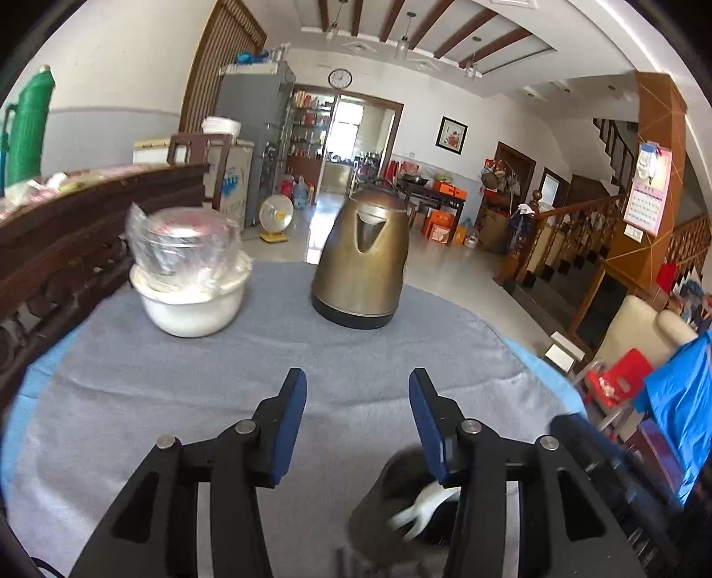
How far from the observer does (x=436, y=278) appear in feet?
7.786

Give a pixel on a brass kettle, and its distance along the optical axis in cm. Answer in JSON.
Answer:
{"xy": [362, 258], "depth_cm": 41.0}

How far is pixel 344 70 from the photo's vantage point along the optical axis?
2869 mm

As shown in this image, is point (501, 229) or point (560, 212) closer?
point (560, 212)

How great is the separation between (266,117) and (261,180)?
2.011ft

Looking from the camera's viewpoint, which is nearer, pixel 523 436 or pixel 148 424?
pixel 148 424

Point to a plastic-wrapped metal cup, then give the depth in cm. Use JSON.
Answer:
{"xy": [186, 276], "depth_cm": 27.8}

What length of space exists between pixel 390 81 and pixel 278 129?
6.688 feet

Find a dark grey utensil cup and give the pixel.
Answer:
[382,502]

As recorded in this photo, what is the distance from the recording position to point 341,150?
12.305 ft

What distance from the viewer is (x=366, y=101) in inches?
124.88

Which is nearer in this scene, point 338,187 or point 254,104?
point 254,104

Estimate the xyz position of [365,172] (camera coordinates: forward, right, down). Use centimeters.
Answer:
(394.4, 16.2, -208.6)

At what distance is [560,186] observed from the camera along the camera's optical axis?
361.3 centimetres

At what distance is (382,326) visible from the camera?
462mm

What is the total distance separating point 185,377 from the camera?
270 mm

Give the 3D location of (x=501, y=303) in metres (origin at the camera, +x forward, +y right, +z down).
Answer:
(2.280, 1.354, -0.012)

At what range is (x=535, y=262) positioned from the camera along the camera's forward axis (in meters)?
2.478

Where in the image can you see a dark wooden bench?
[67, 231]

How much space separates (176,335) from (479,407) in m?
0.430

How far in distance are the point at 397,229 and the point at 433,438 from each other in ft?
1.213
